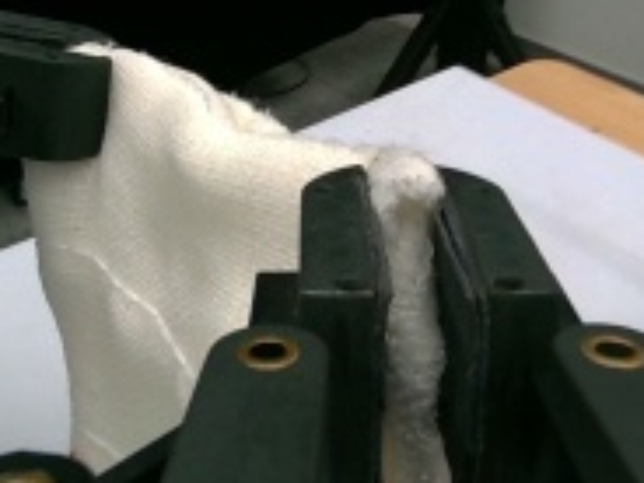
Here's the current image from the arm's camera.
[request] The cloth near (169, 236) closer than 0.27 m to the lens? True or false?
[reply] True
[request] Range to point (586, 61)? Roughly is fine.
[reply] Approximately 1.67 m.
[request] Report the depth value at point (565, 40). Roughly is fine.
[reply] Approximately 1.69 m.
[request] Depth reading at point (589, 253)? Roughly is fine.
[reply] I'd say 0.39 m.
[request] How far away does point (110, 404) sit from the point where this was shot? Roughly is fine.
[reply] 0.18 m.
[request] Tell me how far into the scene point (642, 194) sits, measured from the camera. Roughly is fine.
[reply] The depth is 0.42 m.
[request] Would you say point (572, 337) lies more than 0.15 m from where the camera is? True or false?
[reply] False
